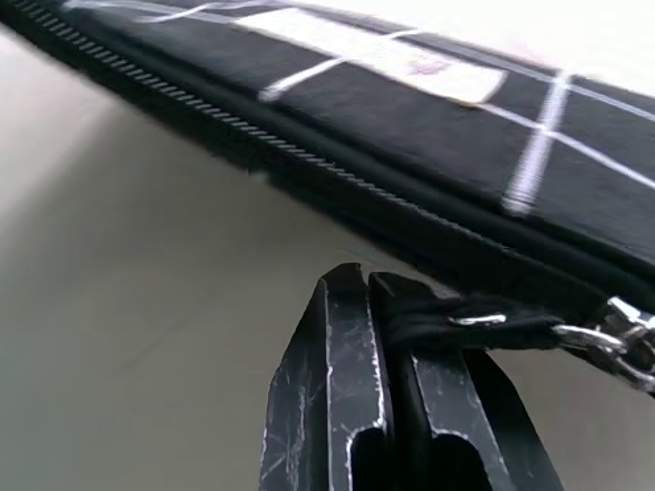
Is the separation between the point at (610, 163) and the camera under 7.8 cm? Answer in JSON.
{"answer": false}
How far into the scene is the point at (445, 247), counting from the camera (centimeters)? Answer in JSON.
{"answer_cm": 7.6}
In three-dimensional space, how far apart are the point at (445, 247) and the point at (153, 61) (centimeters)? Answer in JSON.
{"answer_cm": 6.7}
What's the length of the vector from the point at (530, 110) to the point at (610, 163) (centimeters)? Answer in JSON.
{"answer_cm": 2.1}
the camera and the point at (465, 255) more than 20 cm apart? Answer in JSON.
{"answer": false}
